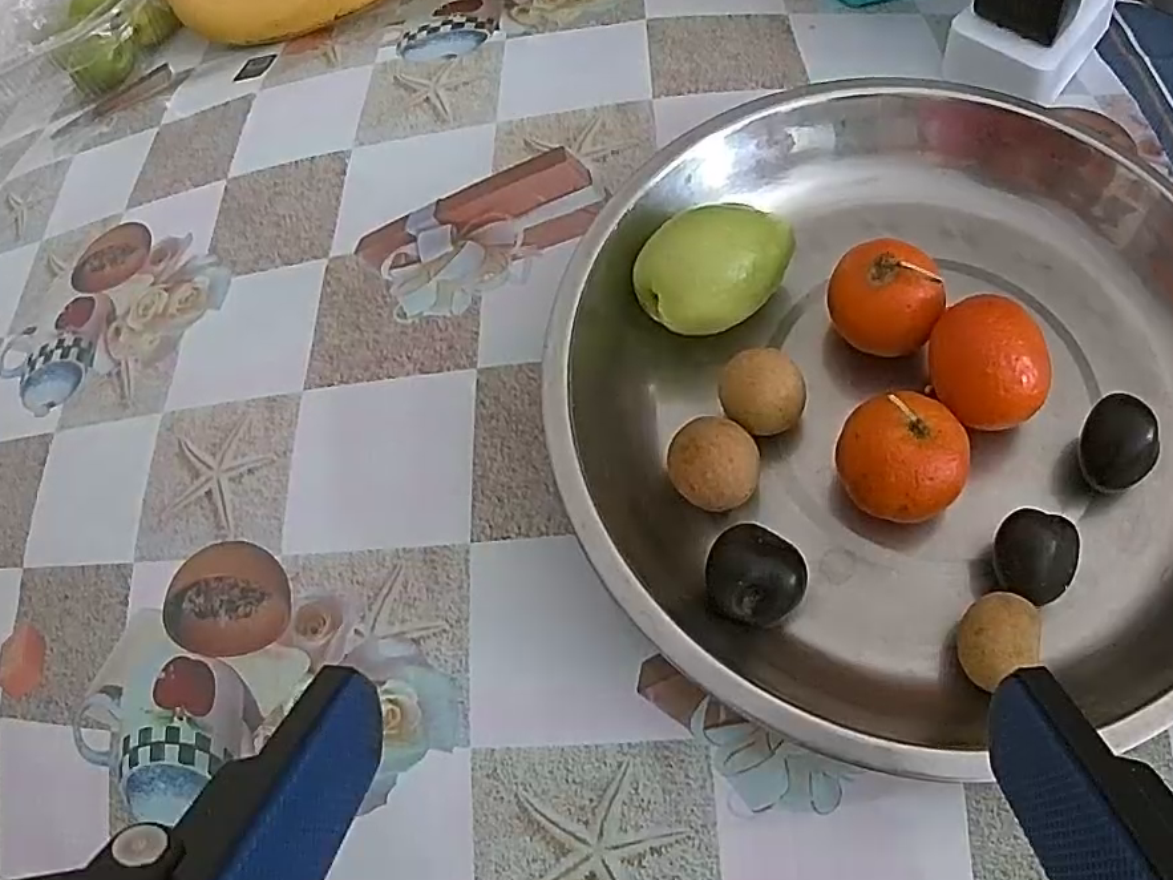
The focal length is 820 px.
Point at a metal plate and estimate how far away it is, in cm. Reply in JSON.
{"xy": [1026, 208], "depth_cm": 27.5}
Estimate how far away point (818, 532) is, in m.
0.234
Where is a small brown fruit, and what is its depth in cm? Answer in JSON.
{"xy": [708, 453], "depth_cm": 22.5}
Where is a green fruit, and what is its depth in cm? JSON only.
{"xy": [708, 267], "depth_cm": 24.0}
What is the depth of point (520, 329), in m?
0.274
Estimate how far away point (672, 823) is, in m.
0.201
